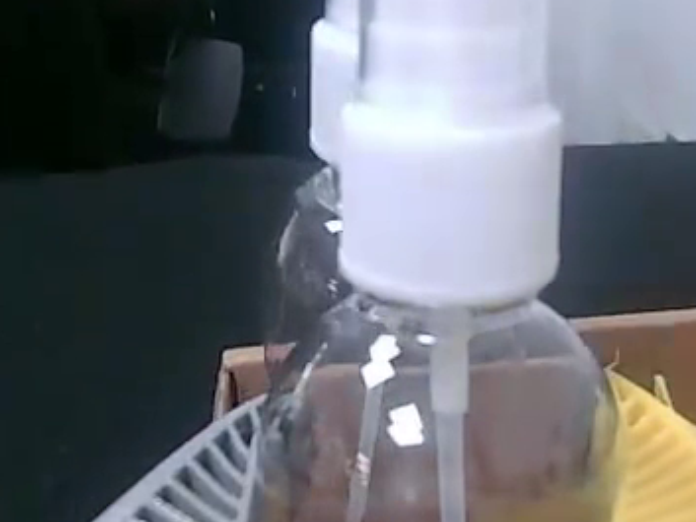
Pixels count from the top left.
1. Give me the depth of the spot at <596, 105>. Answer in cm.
Approximately 149.9 centimetres.
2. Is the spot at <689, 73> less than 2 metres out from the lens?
yes
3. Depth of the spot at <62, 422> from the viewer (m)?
0.247 metres or so.
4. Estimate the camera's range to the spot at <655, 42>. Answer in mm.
That's 1271 millimetres.
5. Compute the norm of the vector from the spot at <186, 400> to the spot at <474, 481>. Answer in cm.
I get 17.1 centimetres.
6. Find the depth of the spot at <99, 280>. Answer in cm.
About 31.3 centimetres.
